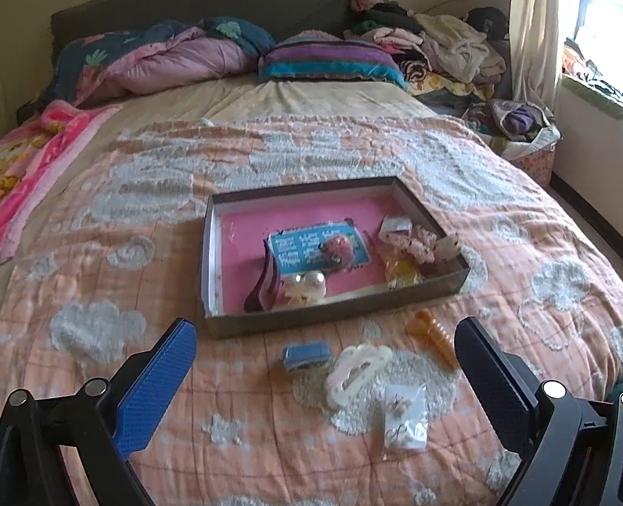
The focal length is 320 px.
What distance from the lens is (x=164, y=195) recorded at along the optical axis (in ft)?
1.67

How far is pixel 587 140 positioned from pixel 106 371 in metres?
2.09

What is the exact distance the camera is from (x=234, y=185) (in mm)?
538

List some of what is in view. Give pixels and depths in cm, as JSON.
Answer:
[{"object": "quilt", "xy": [273, 464], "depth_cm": 23.0}, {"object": "pink-lined tray", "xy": [221, 268], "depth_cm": 39.2}]

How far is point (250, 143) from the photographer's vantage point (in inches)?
26.30

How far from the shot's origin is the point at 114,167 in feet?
1.94

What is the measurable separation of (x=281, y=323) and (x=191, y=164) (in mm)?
423

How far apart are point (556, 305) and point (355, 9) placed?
80.87 inches

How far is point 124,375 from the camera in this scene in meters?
0.07

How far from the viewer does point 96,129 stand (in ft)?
2.69

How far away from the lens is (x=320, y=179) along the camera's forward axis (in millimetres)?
560

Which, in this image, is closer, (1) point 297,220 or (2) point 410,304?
(2) point 410,304

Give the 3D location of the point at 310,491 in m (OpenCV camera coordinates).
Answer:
(-0.003, 0.203, 0.213)

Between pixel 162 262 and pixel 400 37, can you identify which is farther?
pixel 400 37

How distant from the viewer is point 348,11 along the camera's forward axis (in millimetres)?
1634

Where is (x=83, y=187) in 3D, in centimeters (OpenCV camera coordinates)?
(-48.5, -13.1, 53.9)

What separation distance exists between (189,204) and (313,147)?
30.8cm

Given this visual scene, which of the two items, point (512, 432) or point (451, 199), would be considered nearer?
point (512, 432)
